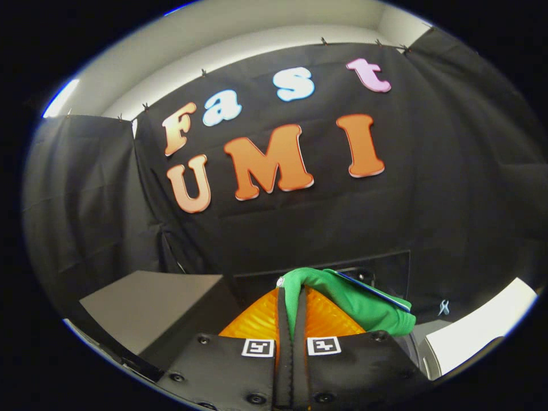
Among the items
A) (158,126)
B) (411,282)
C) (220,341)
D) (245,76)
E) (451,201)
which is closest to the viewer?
(220,341)

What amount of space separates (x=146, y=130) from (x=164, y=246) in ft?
3.408

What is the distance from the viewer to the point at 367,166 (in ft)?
2.339

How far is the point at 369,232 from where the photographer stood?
74.7 cm

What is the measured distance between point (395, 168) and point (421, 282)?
2.354 ft

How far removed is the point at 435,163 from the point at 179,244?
1.587m

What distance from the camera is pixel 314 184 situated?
2.597 feet

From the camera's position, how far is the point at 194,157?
0.979 metres

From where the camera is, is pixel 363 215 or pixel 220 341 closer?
pixel 220 341

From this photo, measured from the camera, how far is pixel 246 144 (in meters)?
0.864

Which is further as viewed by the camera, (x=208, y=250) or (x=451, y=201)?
(x=208, y=250)

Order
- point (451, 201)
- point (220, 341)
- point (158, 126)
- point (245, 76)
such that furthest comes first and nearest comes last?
point (158, 126), point (245, 76), point (451, 201), point (220, 341)

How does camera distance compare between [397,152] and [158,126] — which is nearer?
[397,152]

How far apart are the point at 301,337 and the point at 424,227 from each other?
0.908m

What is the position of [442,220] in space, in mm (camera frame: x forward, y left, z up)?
(621, -796, -69)

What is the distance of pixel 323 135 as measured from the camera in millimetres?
753

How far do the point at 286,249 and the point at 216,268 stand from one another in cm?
54.8

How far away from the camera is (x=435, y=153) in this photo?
60.4 cm

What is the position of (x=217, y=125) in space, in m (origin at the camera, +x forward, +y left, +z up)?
(0.919, 0.323, 0.509)

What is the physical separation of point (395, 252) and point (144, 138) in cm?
186.2

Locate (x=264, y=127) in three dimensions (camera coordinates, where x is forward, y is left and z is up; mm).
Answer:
(832, 55, 431)

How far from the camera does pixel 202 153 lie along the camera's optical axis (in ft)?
3.140

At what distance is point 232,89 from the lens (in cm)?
87.8
